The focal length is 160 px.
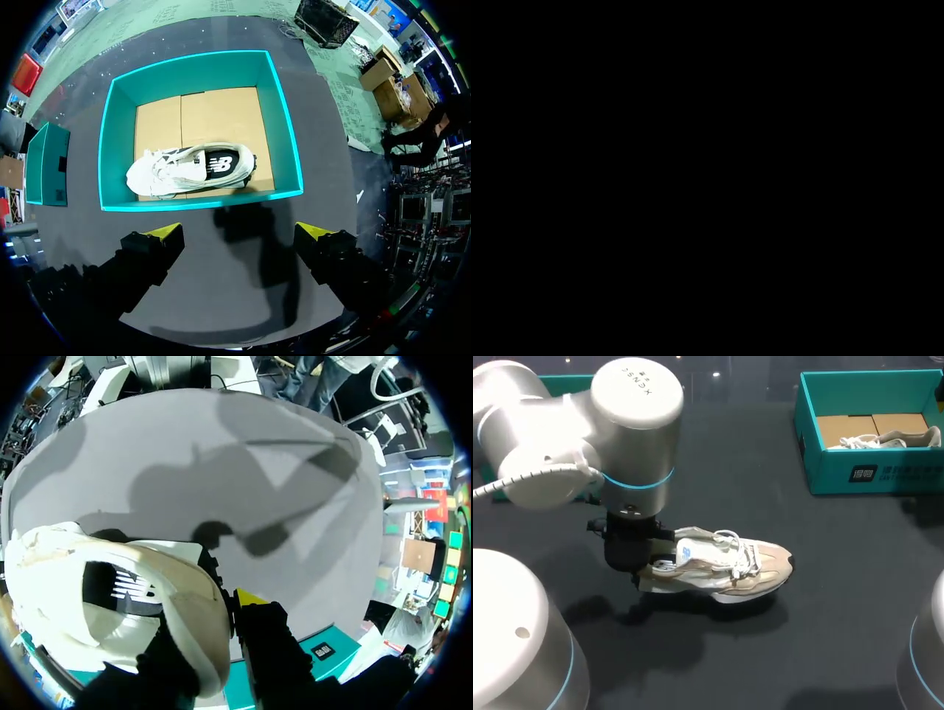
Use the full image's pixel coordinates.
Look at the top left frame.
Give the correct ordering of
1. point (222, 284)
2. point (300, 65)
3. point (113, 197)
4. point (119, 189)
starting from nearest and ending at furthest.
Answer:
point (113, 197), point (119, 189), point (222, 284), point (300, 65)

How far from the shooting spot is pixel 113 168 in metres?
0.257

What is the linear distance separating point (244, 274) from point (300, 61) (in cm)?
189.2

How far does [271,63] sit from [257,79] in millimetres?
102

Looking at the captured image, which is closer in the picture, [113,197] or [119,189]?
[113,197]

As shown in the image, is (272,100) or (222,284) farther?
(222,284)

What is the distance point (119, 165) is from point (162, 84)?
0.220 m

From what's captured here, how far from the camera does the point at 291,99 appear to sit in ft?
1.333

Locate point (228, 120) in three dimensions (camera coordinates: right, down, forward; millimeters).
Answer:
(-28, -123, 377)

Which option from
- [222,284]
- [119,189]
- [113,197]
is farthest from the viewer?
[222,284]

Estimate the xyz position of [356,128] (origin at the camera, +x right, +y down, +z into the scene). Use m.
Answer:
(1.251, -0.443, 1.269)

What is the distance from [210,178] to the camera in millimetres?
315

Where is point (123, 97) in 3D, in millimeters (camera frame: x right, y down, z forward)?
(-296, -184, 286)

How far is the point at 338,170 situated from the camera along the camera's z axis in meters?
0.391

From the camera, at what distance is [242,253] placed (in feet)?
1.129

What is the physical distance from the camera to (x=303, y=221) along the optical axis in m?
0.365

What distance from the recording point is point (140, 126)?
358 mm

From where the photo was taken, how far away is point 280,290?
334 millimetres

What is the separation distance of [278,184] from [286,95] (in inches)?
10.43

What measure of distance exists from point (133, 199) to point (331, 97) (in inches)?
26.68

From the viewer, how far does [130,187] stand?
28.6cm

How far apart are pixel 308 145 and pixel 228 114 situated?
0.229m

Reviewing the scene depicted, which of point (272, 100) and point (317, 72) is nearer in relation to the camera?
point (272, 100)
